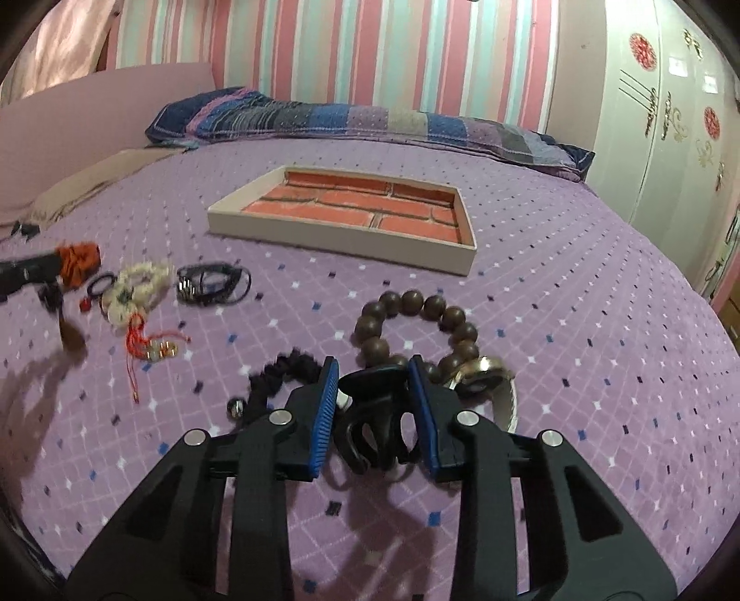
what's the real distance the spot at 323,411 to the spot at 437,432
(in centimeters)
3.5 cm
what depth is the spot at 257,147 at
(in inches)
34.2 in
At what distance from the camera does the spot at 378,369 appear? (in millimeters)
119 mm
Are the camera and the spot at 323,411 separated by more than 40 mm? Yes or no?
Yes
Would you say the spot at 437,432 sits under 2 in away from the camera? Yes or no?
No
